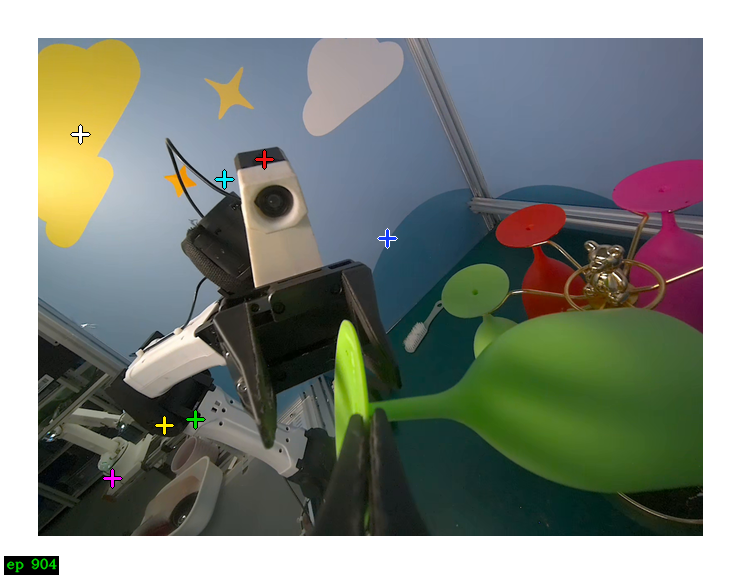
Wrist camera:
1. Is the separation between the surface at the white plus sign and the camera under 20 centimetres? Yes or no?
no
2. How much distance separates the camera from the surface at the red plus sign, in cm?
15.9
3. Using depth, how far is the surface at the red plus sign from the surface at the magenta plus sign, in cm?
147.5
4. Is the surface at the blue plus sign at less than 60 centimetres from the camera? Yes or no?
no
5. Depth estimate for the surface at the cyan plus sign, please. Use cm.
62.4
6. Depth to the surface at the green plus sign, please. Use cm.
44.6
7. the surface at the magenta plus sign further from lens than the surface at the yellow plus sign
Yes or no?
yes
